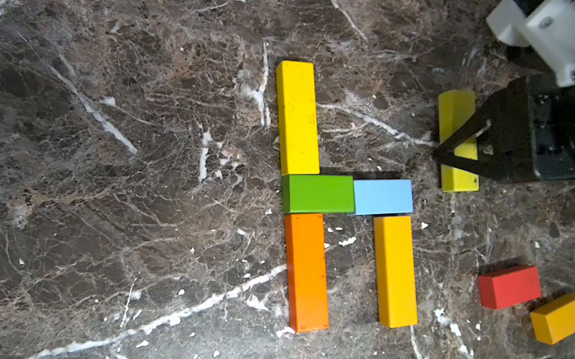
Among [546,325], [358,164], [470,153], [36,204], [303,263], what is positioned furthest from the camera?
[546,325]

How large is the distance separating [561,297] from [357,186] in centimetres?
27.4

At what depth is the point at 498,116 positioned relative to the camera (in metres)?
0.27

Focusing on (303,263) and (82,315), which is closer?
(82,315)

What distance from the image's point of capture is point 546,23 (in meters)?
0.29

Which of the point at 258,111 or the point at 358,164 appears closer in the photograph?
the point at 258,111

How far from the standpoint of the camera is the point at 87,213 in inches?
8.41

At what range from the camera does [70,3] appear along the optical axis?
0.755 feet

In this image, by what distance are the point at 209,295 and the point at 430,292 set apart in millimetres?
215

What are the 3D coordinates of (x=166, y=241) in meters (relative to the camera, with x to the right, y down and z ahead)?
(-0.094, 0.045, 0.235)

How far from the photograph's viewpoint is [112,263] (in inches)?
8.50

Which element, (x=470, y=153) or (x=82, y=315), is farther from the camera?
(x=470, y=153)

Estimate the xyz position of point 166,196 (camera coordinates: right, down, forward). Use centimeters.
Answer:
(-9.5, 1.2, 24.0)

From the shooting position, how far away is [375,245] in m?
0.31

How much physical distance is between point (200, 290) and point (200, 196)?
6.9cm

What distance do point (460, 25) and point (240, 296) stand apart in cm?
35.1

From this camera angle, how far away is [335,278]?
0.29 meters

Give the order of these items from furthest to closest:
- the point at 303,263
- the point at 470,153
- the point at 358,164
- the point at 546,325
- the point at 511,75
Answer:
the point at 511,75, the point at 546,325, the point at 470,153, the point at 358,164, the point at 303,263

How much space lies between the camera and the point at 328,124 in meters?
0.31

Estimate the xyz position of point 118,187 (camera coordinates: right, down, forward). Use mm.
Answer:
(-128, 5, 225)

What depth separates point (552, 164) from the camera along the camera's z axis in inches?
9.86

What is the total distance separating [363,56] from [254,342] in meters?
0.27

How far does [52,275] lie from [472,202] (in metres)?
0.39
